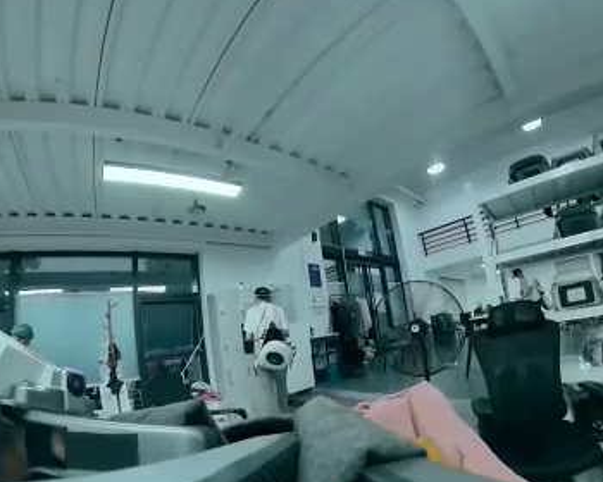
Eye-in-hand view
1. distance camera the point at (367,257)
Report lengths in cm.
617.2 cm.
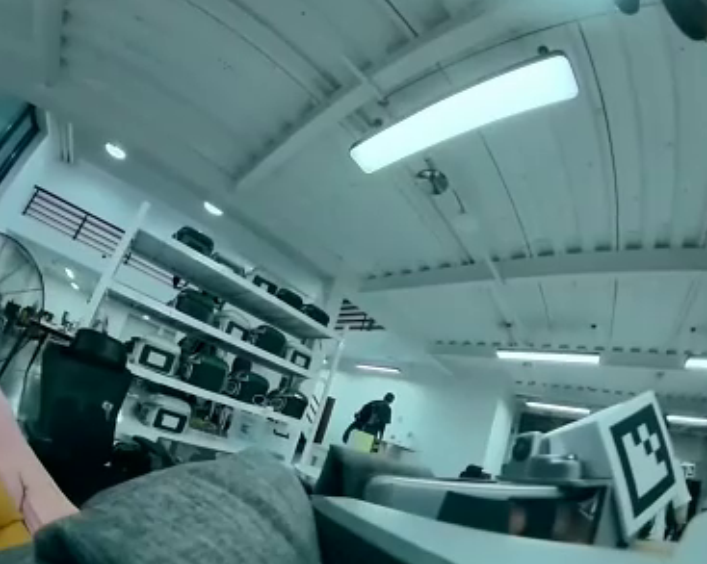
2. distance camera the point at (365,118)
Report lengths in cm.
188.0 cm.
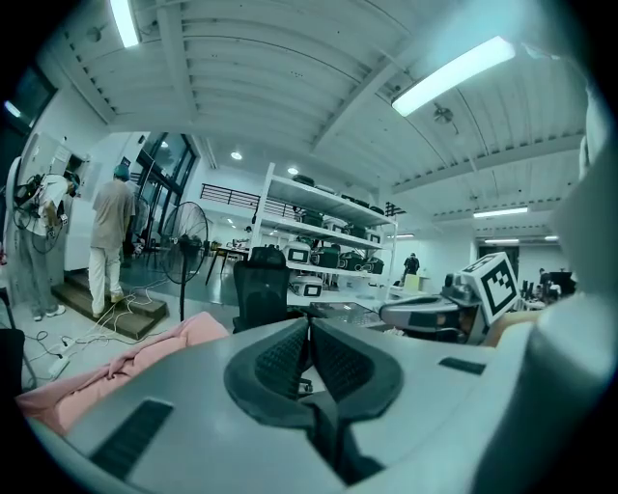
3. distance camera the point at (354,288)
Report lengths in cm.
216.9 cm.
